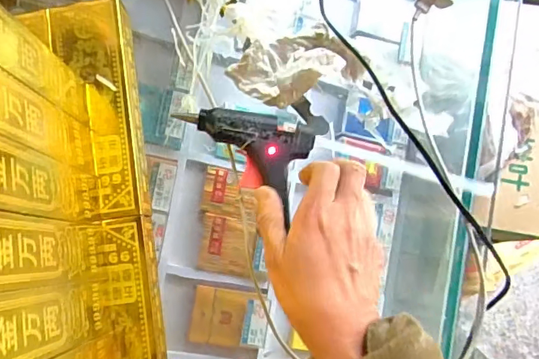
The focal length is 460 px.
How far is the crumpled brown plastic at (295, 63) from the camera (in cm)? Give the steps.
Edges: (230, 79), (358, 61)
Real span ≈ 11.3 cm
Span in the image = √((358 - 230)² + (79 - 61)²) = 129 px
Depth = focal length · real span / span in the image = 460 · 11.3 / 129 = 40.3 cm
